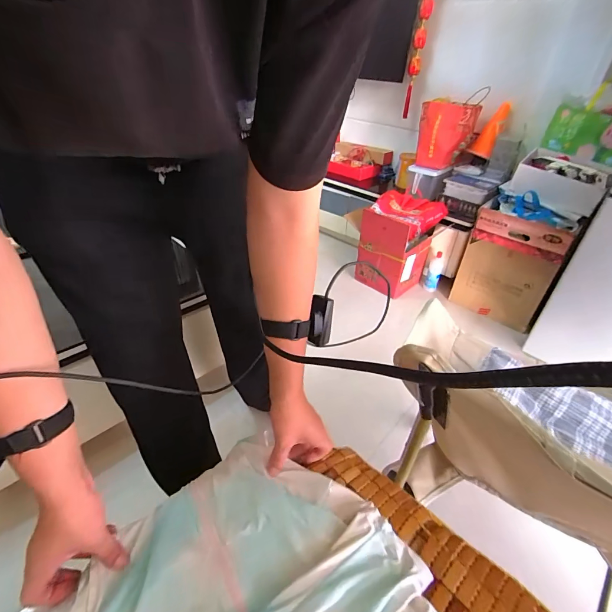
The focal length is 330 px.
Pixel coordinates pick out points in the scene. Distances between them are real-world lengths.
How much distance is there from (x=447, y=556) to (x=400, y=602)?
3.81 inches

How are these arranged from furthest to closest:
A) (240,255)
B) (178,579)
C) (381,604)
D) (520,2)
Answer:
(520,2), (240,255), (178,579), (381,604)

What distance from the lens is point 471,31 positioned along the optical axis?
148.7cm

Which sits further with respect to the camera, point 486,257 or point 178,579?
point 486,257

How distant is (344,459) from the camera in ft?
1.724

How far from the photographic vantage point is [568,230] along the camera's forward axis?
1197 mm

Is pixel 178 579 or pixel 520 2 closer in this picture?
pixel 178 579

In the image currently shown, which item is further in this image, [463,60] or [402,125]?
[402,125]

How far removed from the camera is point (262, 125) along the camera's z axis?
11.07 inches

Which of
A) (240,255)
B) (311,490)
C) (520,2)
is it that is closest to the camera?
(311,490)

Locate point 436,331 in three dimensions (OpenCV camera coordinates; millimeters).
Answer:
(323, 61, 796)

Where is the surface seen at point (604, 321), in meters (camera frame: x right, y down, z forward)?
(1.000, 0.050, 1.057)

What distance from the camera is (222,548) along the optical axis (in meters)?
0.402

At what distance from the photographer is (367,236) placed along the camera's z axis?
1616mm

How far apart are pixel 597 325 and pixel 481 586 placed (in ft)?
3.618

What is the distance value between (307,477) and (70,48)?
49.1 centimetres

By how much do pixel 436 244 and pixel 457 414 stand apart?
144.4 centimetres

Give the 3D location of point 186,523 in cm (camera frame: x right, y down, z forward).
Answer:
(-15.0, 27.5, 43.3)

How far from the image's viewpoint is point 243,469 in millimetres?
493

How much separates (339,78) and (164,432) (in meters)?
0.738

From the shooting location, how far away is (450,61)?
5.175ft

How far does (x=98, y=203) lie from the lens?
42.7 centimetres

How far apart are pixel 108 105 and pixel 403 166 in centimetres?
189.4
